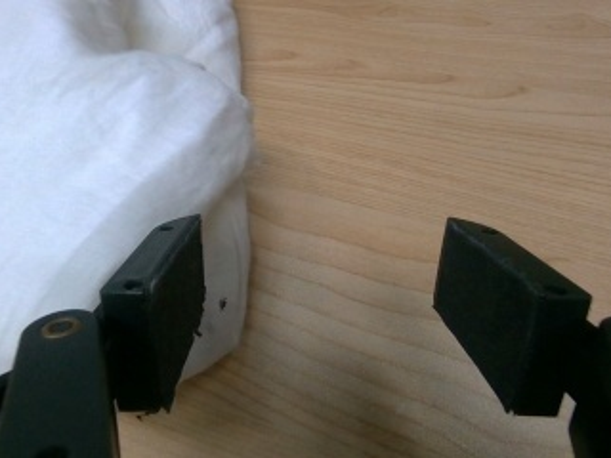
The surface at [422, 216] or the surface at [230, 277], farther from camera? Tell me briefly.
The surface at [422, 216], by depth.
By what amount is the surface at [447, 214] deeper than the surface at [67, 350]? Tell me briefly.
Roughly 10.7 centimetres farther from the camera.
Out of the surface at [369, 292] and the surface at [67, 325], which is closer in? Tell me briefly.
That's the surface at [67, 325].
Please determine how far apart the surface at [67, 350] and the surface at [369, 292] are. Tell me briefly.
Somewhere around 10.5 centimetres.
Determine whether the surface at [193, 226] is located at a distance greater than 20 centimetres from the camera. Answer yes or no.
No.
